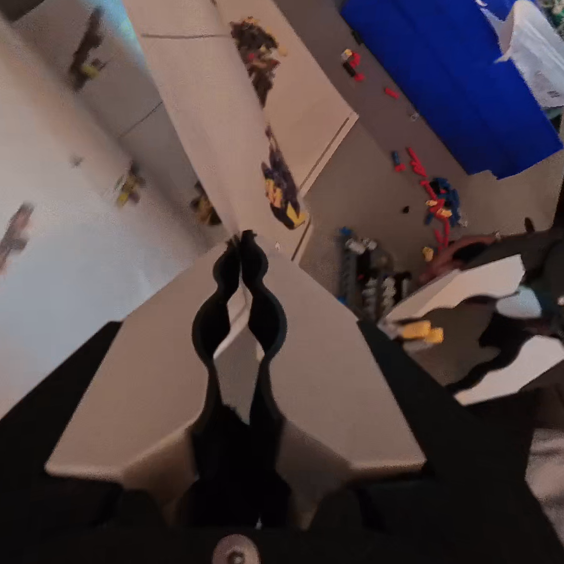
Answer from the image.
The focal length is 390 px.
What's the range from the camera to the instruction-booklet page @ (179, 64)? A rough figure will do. 0.14 m.
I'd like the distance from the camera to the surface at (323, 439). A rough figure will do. 0.07 m.
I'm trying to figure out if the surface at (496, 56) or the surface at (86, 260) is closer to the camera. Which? The surface at (86, 260).
